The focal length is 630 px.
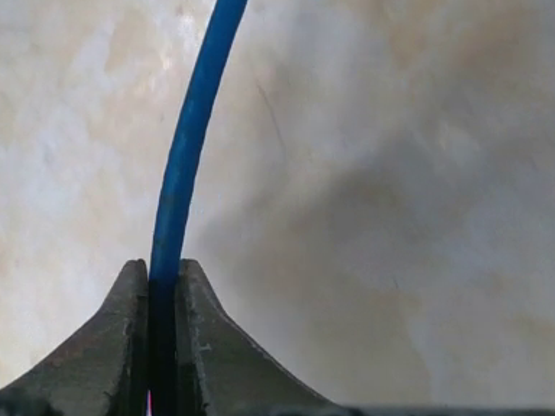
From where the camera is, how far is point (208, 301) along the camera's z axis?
0.112 meters

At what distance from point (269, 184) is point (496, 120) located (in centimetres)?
5.5

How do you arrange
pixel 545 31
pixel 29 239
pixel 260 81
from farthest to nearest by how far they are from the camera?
pixel 29 239 > pixel 260 81 > pixel 545 31

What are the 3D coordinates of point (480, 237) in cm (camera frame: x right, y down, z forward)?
(4.5, 0.7, 14.9)

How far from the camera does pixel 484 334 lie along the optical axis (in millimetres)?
152

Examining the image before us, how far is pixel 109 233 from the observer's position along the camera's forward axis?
0.180 metres

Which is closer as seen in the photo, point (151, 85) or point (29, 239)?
point (151, 85)

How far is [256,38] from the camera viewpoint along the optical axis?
0.519ft

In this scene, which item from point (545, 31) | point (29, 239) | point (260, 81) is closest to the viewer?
point (545, 31)

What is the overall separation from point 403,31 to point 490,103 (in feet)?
0.082

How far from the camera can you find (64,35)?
0.175 metres

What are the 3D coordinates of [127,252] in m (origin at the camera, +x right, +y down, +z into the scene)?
(-0.044, 0.013, 0.179)

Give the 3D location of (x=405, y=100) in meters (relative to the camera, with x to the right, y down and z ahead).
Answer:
(0.029, -0.025, 0.150)

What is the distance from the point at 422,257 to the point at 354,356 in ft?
0.101

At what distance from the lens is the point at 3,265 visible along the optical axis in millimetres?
195

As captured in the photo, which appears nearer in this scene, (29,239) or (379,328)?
(379,328)

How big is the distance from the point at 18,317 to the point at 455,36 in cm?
15.3

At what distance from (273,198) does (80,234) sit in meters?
0.063

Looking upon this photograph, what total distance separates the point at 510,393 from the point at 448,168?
53 millimetres

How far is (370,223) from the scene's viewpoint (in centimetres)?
15.6

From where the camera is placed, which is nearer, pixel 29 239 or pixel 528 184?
pixel 528 184

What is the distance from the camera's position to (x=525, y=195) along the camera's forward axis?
5.72 inches

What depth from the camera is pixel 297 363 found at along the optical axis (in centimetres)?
16.8
